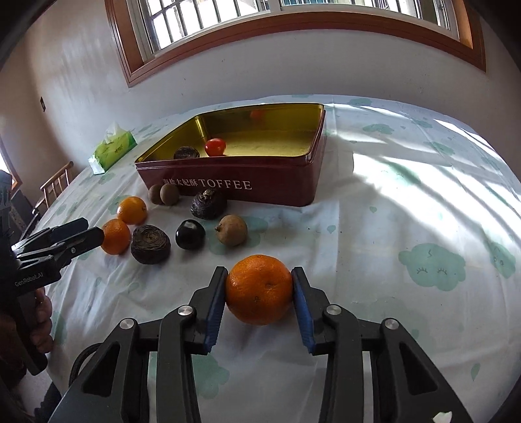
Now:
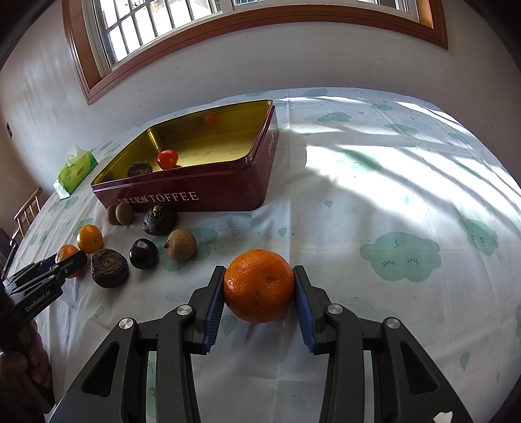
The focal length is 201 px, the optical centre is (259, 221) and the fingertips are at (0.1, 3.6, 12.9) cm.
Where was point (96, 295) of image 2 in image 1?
[130, 271]
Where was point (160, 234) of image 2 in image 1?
[207, 218]
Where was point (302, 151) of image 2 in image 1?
[349, 158]
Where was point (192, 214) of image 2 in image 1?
[242, 202]
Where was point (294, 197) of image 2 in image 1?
[342, 199]
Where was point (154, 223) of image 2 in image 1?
[203, 206]
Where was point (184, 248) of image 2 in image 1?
[236, 233]
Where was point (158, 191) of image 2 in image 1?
[209, 176]
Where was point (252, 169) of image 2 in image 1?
[309, 167]
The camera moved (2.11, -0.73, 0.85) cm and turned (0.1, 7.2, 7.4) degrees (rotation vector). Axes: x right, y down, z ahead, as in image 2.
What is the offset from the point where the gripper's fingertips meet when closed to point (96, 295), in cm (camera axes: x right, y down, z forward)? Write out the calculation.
Same point in image 1: (130, 271)
Lens distortion: too large to triangulate
Depth ≈ 13.9 cm
Right of the camera ≈ -16.1 cm
Down from the camera ≈ 7.4 cm
From the fingertips = (right, down, depth) - fingertips = (-16.1, 7.4, 13.9) - (0.1, 3.6, 12.9) = (-16.2, 3.8, 1.0) cm
Is that point where the fingertips would close? no
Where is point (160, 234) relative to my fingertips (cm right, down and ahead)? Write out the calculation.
Same point in image 1: (207, 218)
Lens distortion: too large to triangulate
Depth ≈ 17.2 cm
Right of the camera ≈ -9.2 cm
Down from the camera ≈ 1.2 cm
From the fingertips = (right, down, depth) - fingertips = (-9.2, 1.2, 17.2) - (0.1, 3.6, 12.9) = (-9.3, -2.4, 4.3) cm
Is that point where the fingertips would close? no
